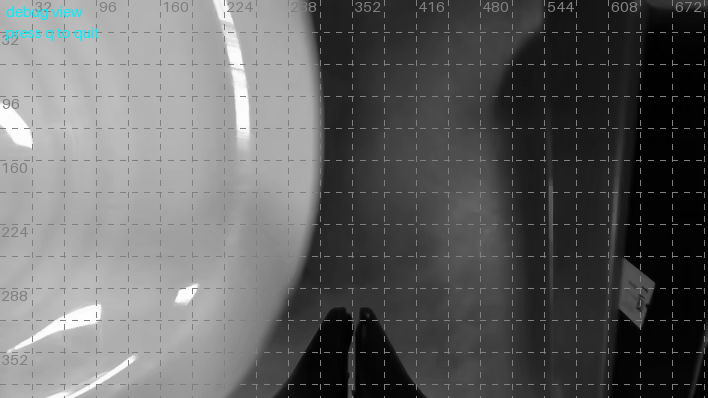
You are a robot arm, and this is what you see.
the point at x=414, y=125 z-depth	0.10 meters
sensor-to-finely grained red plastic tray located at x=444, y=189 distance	0.11 meters
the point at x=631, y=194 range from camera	0.10 meters
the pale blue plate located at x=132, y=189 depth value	0.09 meters
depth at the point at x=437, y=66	0.09 meters
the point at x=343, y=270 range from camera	0.11 meters
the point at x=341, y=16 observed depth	0.08 meters
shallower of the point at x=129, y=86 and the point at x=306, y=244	the point at x=129, y=86
